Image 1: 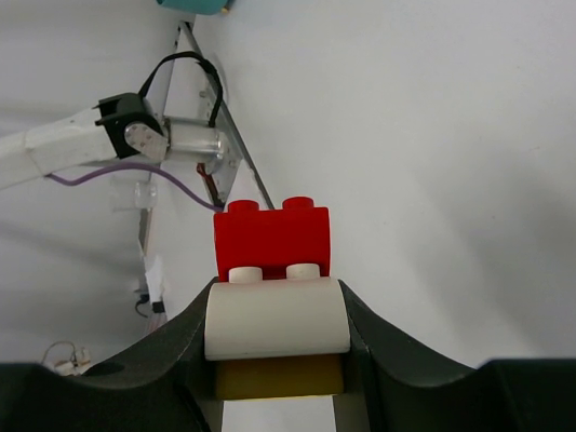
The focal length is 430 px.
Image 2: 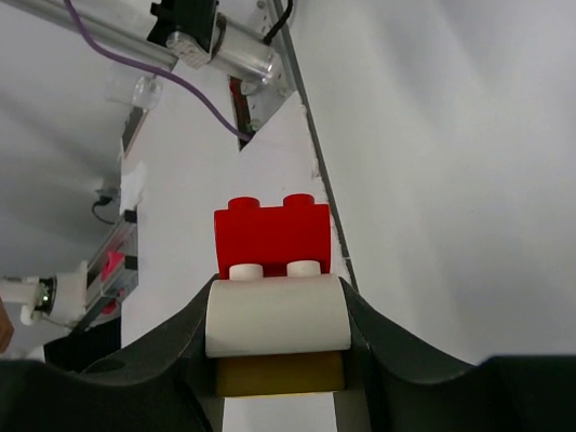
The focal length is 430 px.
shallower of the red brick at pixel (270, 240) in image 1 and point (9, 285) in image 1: The red brick at pixel (270, 240) in image 1.
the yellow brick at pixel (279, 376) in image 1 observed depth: 101 mm.
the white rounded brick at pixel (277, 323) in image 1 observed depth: 99 mm.
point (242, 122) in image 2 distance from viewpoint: 600 mm.
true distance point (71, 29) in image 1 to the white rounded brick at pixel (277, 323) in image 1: 898 mm.
